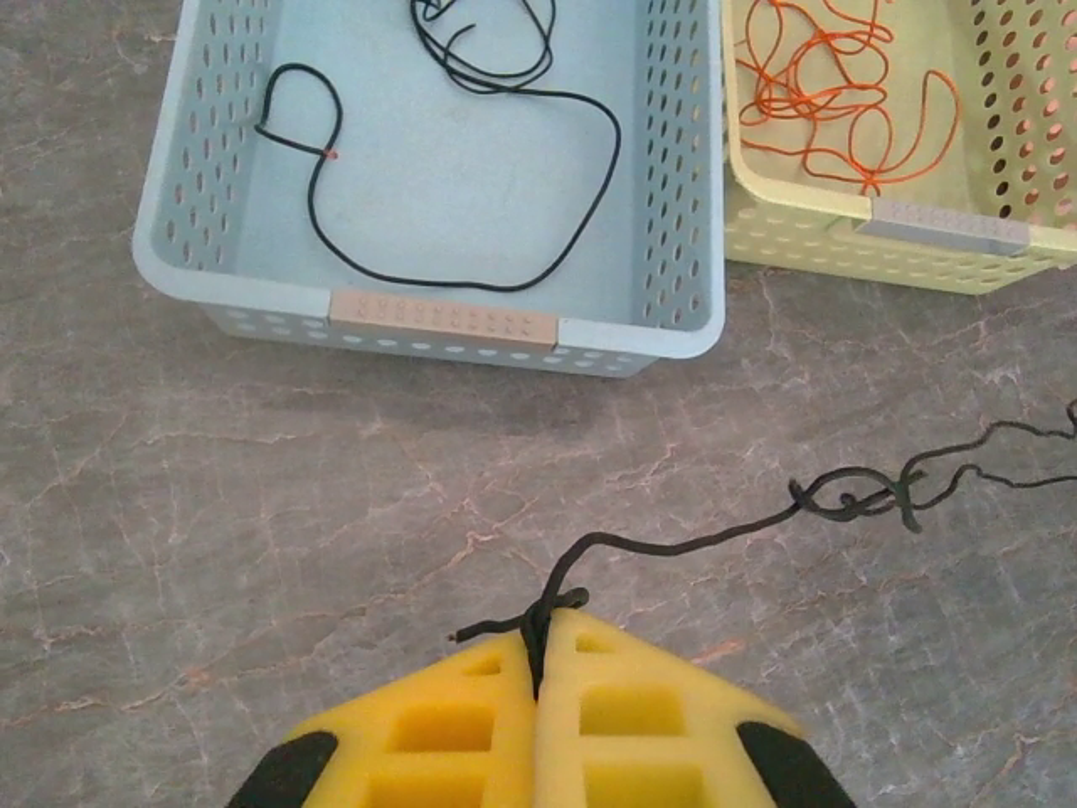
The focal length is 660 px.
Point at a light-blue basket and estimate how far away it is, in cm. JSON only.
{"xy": [450, 184], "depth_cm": 33.2}
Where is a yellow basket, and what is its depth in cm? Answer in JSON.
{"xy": [988, 219], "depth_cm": 29.0}
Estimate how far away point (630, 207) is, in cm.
34.8
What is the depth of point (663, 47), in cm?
33.6
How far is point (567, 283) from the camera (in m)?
0.33
